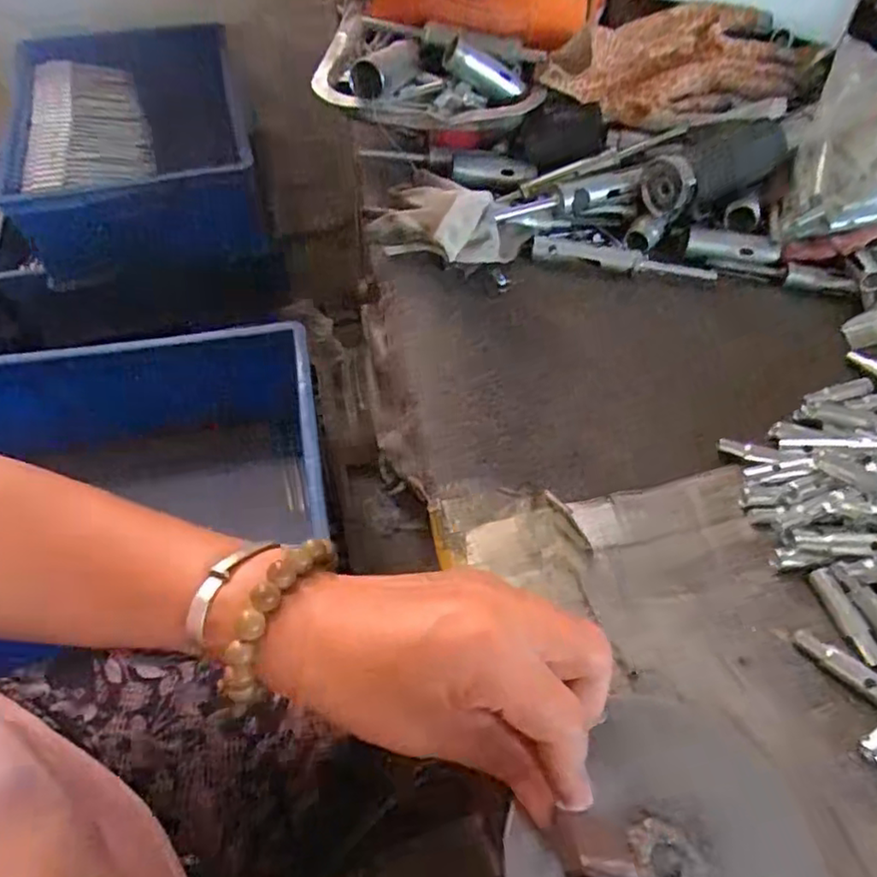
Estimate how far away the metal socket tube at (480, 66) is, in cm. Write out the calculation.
Opposite edges: (446, 48), (522, 97)
Actual size ≈ 7.2 cm
Size in the image = sqrt((522 - 446)^2 + (97 - 48)^2) = 90 px
Focal length ≈ 640 px
Depth = focal length * actual size / size in the image = 640 * 7.2 / 90 = 51.2 cm
